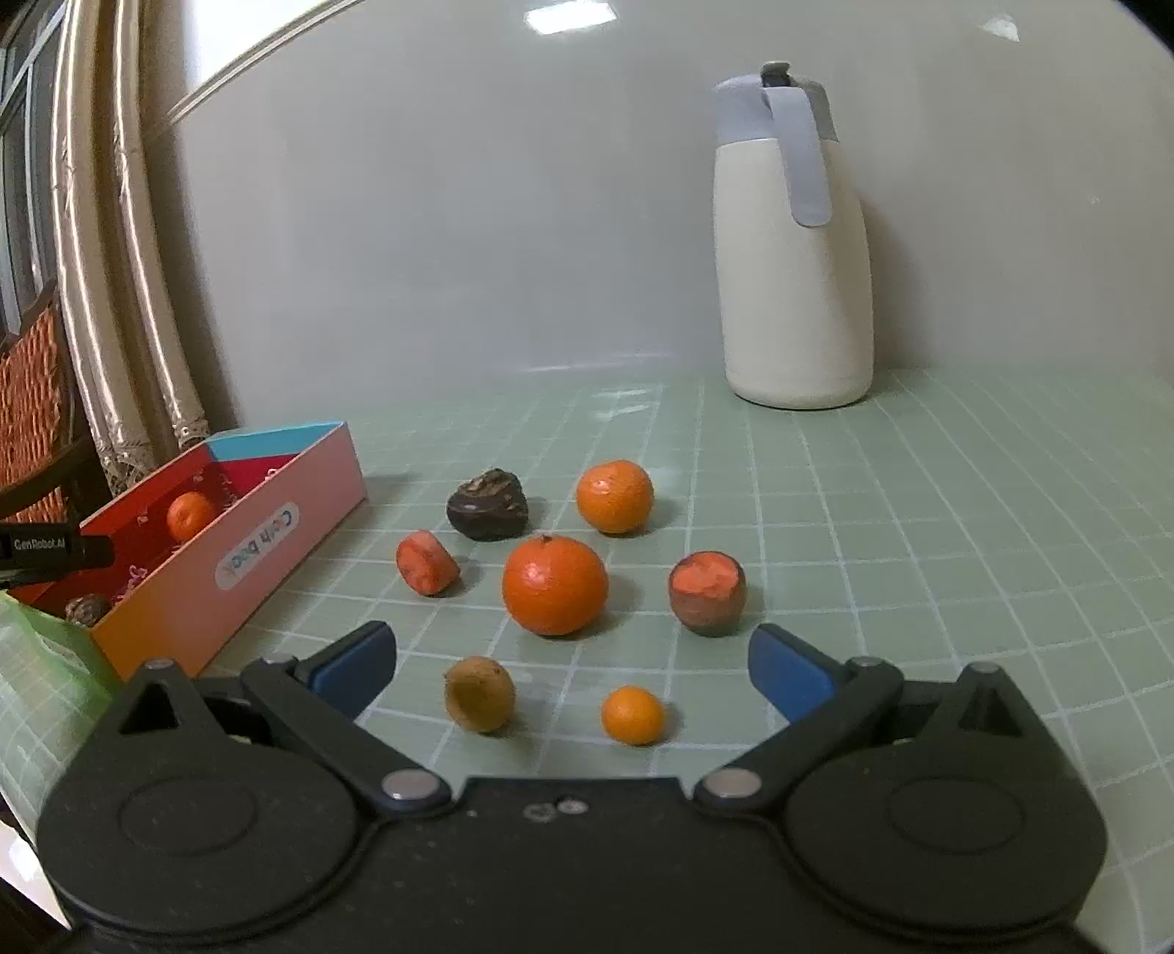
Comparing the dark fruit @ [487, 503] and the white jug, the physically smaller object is the dark fruit.
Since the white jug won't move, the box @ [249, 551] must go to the right in the image to meet it.
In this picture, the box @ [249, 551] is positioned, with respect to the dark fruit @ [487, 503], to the left.
